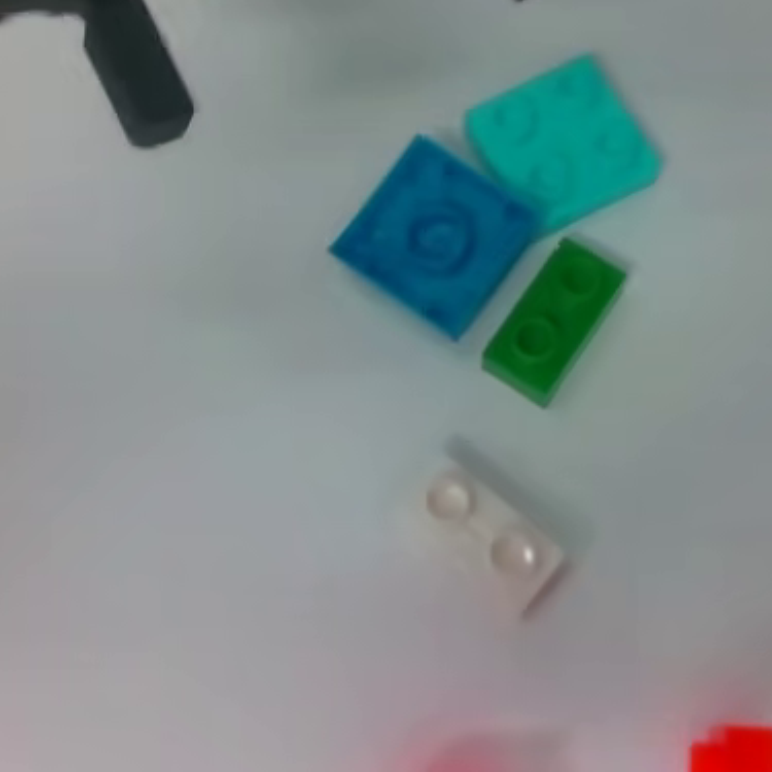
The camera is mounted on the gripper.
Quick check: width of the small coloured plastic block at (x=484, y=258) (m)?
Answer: 0.032 meters
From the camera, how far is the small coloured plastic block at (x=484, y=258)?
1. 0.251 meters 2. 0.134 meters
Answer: 1. 0.251 meters
